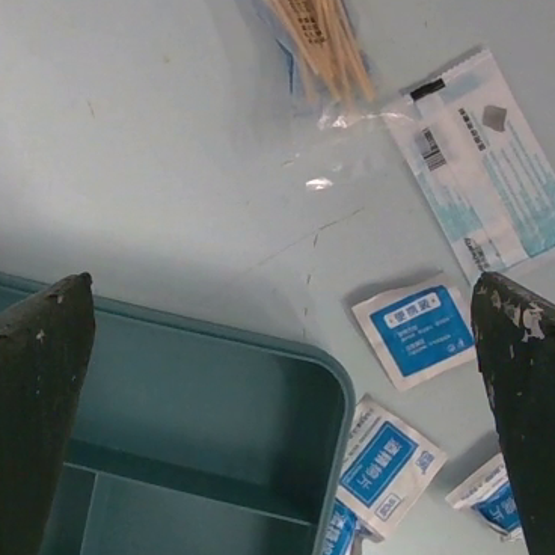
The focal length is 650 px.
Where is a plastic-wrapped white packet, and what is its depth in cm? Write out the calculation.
Pixel: (395, 462)
Opposite edges: (348, 505), (407, 425)
Span in the image = √((407 - 348)² + (505 - 425)²) = 99 px
True span ≈ 4.9 cm
Distance from the camera = focal length × true span / span in the image = 650 × 4.9 / 99 = 32.2 cm
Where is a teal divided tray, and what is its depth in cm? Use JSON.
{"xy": [199, 477], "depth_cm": 31.2}
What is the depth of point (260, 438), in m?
0.316
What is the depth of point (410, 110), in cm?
30.9
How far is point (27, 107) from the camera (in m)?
0.321
